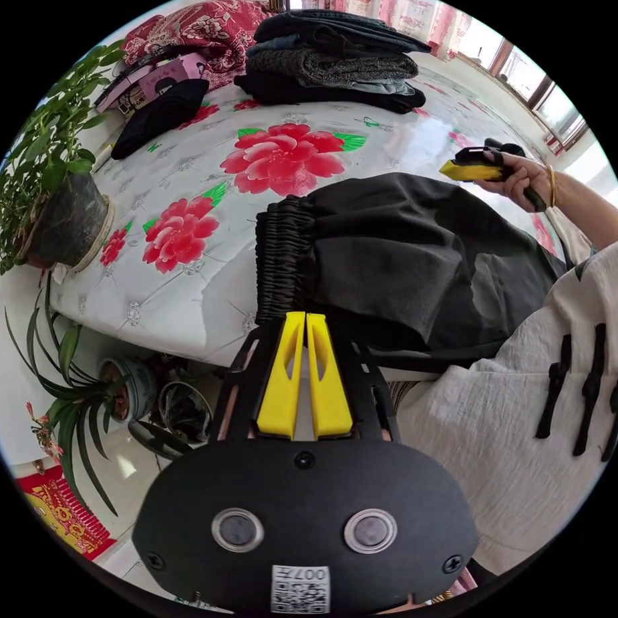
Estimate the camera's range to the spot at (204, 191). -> 0.255 meters
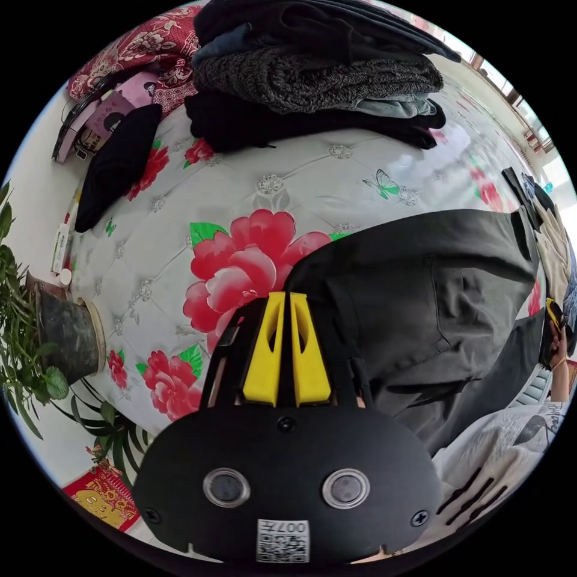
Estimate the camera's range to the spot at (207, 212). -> 0.216 meters
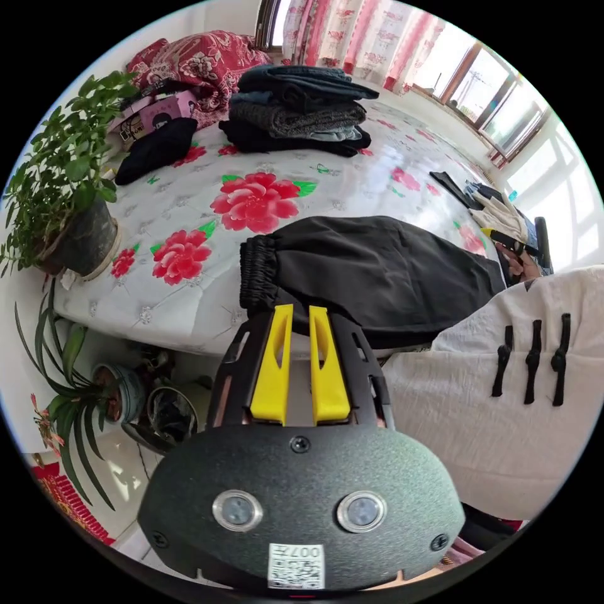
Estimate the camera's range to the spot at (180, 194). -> 0.360 meters
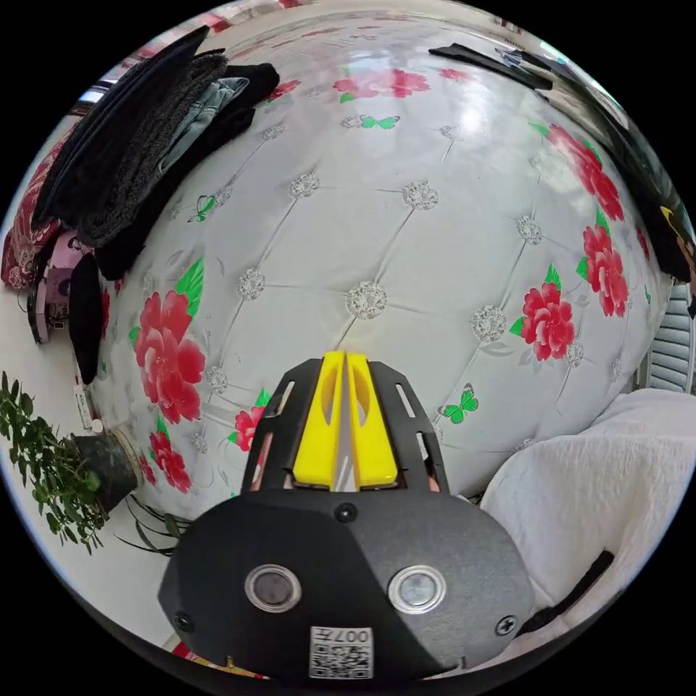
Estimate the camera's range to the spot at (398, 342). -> 0.197 meters
